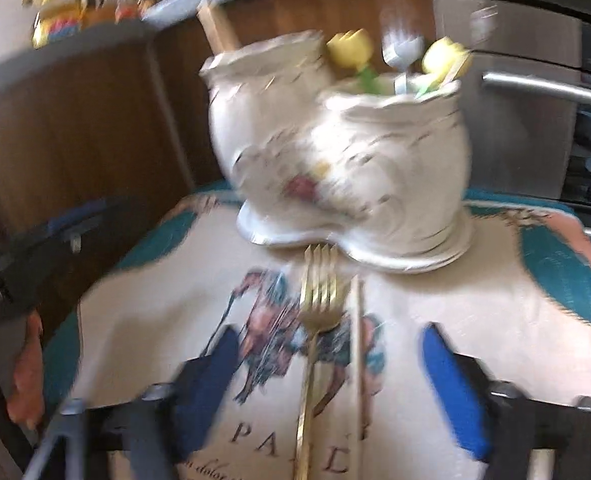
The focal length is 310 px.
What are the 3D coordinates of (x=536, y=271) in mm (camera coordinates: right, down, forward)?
(163, 20, 163)

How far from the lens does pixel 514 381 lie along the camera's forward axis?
115 mm

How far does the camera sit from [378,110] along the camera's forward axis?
13.2 cm

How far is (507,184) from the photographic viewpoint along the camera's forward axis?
0.378 meters

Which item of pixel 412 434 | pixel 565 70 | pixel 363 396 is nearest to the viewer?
pixel 412 434

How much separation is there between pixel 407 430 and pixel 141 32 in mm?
608

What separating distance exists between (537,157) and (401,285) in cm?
34.1

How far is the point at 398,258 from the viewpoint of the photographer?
18.0cm

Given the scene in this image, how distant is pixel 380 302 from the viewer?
182 millimetres

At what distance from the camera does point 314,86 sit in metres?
0.169

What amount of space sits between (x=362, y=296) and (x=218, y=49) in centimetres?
20.7

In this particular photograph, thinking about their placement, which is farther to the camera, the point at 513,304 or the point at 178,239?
the point at 178,239

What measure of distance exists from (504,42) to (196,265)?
0.433 metres

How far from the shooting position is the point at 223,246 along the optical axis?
26.7 centimetres

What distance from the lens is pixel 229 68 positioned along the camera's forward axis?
0.159 m

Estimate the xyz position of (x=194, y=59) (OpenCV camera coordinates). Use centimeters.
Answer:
(-17.6, -30.2, 43.8)

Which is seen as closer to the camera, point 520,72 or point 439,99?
point 439,99

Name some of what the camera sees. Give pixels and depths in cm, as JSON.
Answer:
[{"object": "gold fork", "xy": [317, 295], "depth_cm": 19.9}, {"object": "white two-pot ceramic holder", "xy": [343, 148], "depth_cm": 15.5}, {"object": "single chopstick", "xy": [356, 375], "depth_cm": 14.5}]
